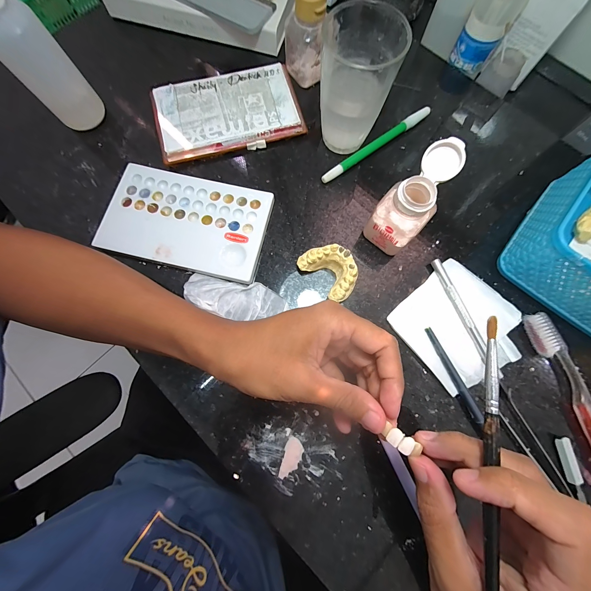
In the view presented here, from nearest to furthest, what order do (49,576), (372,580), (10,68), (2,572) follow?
(2,572), (49,576), (372,580), (10,68)

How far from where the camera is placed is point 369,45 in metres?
0.216

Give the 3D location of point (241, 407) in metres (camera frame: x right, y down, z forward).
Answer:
(-0.046, 0.097, 0.219)

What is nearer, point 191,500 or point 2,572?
point 2,572

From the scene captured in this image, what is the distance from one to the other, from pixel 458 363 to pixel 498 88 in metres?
0.321

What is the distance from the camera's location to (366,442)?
0.699 feet

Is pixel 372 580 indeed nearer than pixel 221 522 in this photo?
Yes

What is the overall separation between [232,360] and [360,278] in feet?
0.473

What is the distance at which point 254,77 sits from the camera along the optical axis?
0.279 m

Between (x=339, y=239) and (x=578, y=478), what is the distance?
27.5 centimetres

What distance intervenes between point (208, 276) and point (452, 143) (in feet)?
0.746

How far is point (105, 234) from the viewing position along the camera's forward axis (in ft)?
0.802

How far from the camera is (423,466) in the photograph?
0.144 m

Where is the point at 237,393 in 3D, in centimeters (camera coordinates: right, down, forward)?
(-5.1, 8.6, 22.3)

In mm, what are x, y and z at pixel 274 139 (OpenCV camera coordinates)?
(-22, -167, 272)

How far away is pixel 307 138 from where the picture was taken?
27.9 centimetres

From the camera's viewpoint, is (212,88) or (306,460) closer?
(306,460)

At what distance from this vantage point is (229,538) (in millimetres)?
327

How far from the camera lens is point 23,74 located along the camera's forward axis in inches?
8.74

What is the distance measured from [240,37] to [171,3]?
0.086m

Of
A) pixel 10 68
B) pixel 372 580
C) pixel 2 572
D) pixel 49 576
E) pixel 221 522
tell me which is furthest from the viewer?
pixel 221 522

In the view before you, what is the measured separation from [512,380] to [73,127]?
49.5cm

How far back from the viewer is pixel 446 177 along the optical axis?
0.194m
